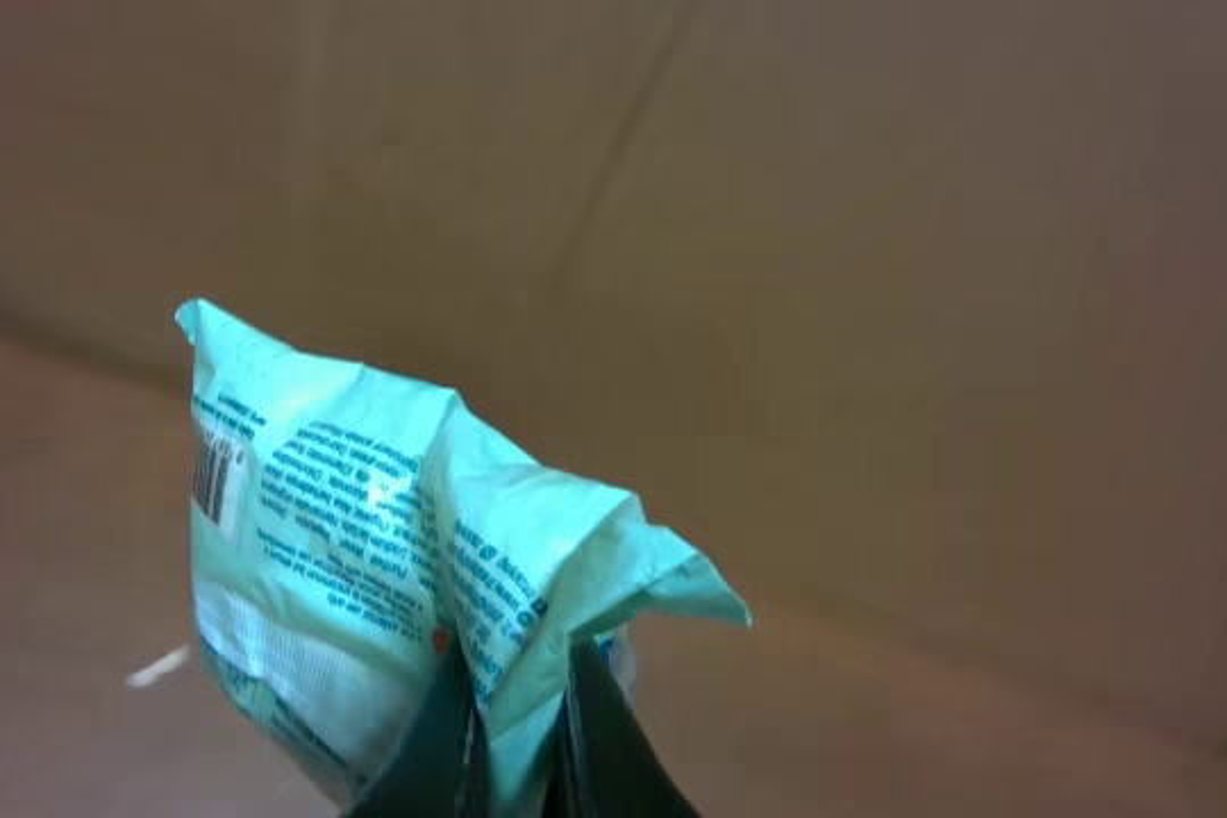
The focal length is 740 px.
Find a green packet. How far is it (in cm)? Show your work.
Pixel: (394, 541)
Edges: (296, 757), (486, 426)
Size in pixels = √((486 - 296)² + (757 - 426)²) = 382 px
Physical size ≈ 5.6 cm
Distance from the camera = focal length × physical size / size in pixels = 740 × 5.6 / 382 = 10.8 cm
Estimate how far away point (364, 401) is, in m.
0.114
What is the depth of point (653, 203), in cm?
33.7
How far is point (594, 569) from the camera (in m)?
0.088
